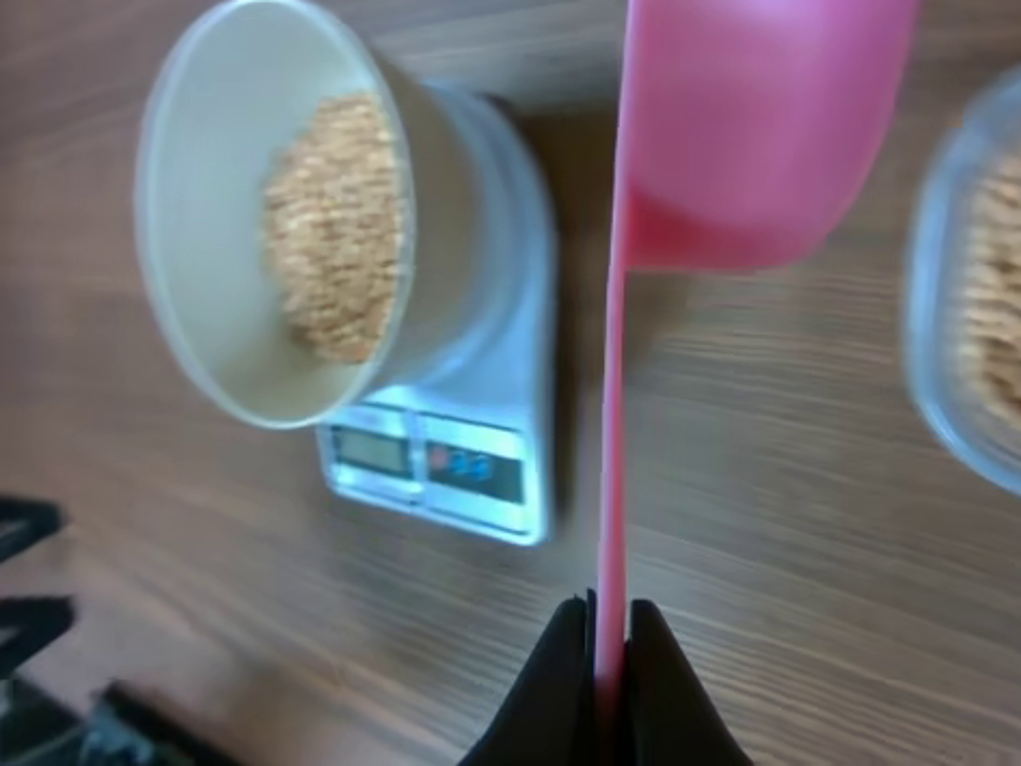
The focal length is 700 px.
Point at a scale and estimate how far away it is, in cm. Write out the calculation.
Location: (437, 449)
Opposite edges: (423, 516), (524, 144)
Apparent size = sqrt((524 - 423)^2 + (516 - 144)^2) = 385 px
Physical size ≈ 19.8 cm
Depth = focal length * physical size / apparent size = 700 * 19.8 / 385 = 36.0 cm
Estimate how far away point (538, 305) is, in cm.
31.3
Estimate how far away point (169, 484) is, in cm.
52.8
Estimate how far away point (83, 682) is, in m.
0.65
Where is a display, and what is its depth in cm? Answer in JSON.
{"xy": [370, 452], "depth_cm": 38.2}
